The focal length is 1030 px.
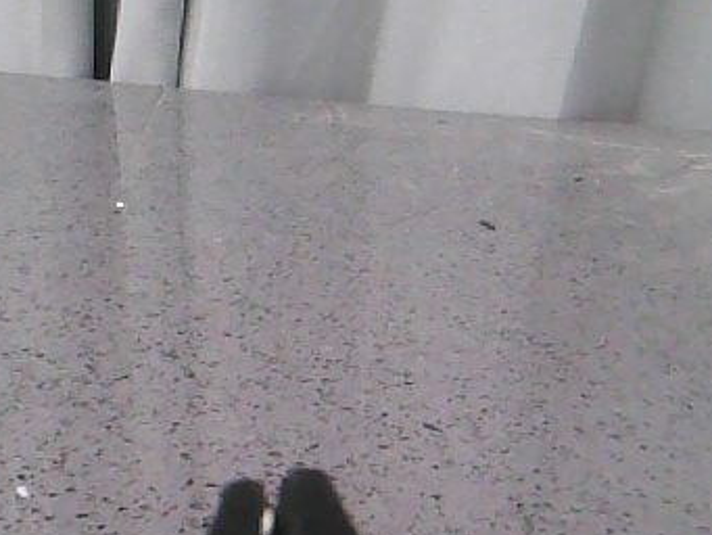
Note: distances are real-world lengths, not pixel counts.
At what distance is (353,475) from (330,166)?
25.9cm

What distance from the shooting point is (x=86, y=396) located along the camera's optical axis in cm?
29.8

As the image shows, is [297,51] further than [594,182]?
Yes

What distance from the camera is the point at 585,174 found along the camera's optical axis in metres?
0.549

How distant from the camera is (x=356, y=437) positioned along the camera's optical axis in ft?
0.970

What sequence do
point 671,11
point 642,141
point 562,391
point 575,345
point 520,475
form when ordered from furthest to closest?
point 671,11 → point 642,141 → point 575,345 → point 562,391 → point 520,475

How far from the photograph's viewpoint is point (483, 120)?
0.622m

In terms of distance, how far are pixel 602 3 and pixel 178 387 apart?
420mm

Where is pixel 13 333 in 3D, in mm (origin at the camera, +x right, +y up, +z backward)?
(-111, -21, -326)

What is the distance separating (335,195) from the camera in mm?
479

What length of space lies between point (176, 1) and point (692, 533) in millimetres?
446

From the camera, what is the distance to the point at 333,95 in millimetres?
664

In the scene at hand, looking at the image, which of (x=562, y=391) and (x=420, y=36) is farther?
(x=420, y=36)

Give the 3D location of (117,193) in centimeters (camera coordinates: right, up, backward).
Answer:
(-10.6, 3.3, -45.0)

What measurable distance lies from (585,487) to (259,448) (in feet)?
0.295

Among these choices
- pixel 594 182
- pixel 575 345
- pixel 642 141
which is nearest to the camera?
pixel 575 345

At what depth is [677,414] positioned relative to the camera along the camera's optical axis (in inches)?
13.03

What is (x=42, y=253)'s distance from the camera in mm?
383

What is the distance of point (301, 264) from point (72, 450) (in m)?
0.150

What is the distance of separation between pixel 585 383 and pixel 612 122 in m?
0.341

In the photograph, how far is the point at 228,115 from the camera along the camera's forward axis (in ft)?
1.884

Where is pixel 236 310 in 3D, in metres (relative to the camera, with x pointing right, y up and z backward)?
(-0.042, -0.015, -0.361)

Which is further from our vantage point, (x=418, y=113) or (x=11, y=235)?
(x=418, y=113)
